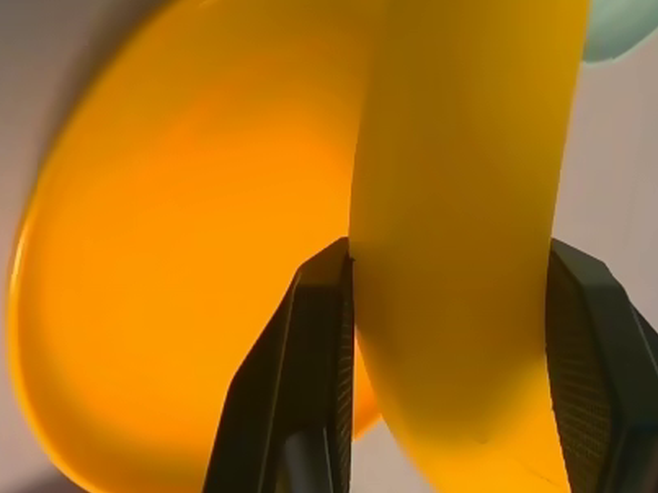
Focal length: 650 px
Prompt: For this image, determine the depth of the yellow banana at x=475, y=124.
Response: 99 millimetres from the camera.

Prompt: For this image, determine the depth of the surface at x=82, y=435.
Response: 197 millimetres from the camera.

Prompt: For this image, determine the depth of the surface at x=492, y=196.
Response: 102 millimetres from the camera.

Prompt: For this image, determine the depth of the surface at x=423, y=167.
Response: 103 millimetres from the camera.

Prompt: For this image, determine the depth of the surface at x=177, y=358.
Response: 210 millimetres from the camera.

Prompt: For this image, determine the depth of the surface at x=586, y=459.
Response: 94 millimetres from the camera.

